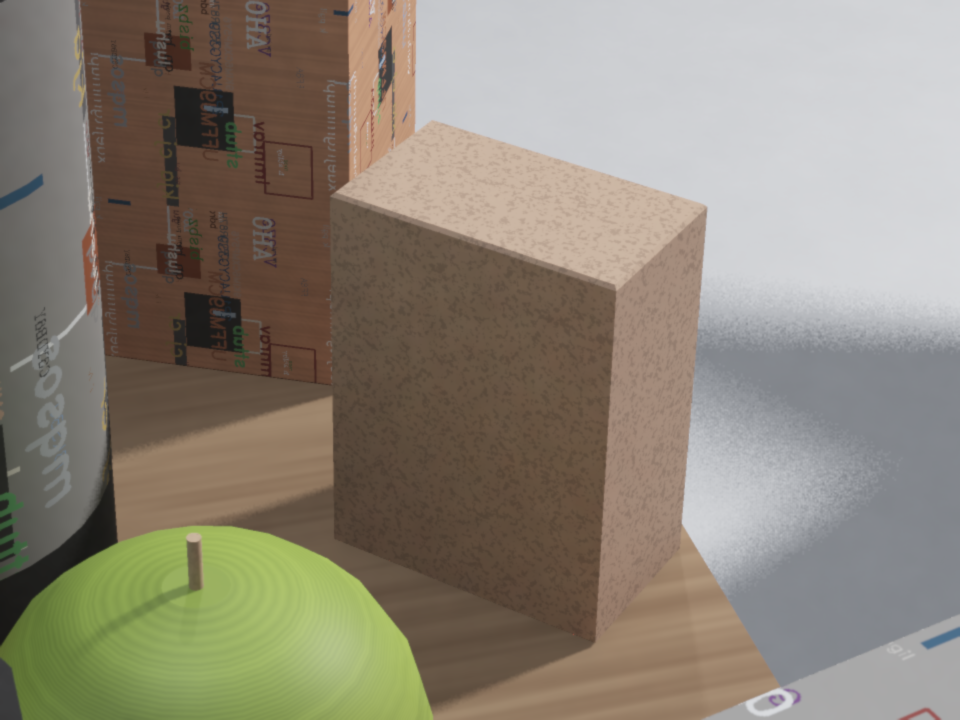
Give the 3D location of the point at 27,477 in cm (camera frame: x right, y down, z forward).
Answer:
(-8.4, 2.2, 47.5)

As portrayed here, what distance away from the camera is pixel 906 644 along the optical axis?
0.29 meters

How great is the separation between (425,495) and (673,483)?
5.3cm

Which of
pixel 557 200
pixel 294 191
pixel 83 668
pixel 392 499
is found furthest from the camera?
pixel 294 191

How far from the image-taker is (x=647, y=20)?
7.310ft

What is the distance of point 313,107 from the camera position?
1.860 feet

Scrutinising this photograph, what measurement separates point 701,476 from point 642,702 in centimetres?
116.0

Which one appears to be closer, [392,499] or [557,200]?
[557,200]

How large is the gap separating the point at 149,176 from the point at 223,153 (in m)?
0.02

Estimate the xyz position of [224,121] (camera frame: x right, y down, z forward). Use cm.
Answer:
(-5.7, -5.3, 57.4)

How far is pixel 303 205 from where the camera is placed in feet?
1.91

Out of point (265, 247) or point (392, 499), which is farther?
point (265, 247)

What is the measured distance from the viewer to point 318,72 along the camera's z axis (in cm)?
56.2

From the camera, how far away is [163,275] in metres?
0.60

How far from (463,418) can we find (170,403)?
106 millimetres

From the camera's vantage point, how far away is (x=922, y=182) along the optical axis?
2001mm

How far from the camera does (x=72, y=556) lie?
49.6 cm

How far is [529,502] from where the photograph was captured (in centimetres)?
52.1

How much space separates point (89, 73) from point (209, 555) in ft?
0.57

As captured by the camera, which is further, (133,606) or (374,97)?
(374,97)

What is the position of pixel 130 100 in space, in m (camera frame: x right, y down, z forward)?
(-0.078, -0.058, 0.576)

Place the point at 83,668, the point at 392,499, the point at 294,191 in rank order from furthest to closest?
the point at 294,191, the point at 392,499, the point at 83,668

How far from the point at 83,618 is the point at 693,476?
1.26m
